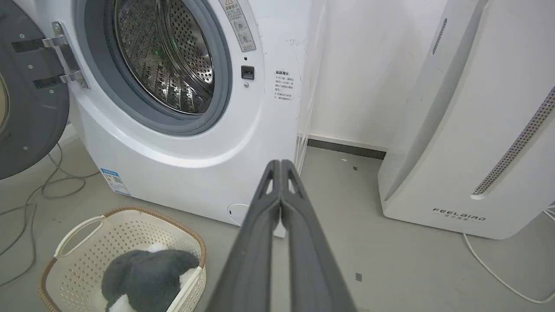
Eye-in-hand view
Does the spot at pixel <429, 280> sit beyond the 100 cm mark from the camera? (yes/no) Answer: no
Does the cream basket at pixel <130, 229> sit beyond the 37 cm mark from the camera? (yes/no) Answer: yes
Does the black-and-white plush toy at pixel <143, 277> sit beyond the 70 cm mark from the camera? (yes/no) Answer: no
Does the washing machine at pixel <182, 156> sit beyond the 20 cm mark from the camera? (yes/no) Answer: yes
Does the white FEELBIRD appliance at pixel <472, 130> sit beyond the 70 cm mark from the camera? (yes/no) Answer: no
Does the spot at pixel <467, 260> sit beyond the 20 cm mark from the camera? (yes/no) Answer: yes
